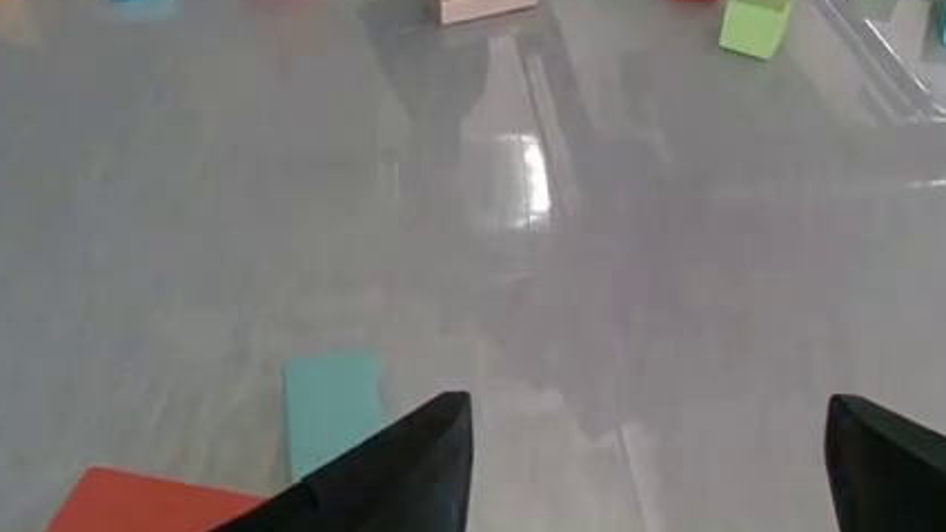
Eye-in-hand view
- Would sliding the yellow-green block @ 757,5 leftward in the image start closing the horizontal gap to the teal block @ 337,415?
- yes
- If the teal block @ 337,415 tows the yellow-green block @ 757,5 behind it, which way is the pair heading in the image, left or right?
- left
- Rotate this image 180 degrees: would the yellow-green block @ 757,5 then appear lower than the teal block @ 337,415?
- yes
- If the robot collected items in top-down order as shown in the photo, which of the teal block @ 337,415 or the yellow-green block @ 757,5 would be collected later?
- the teal block
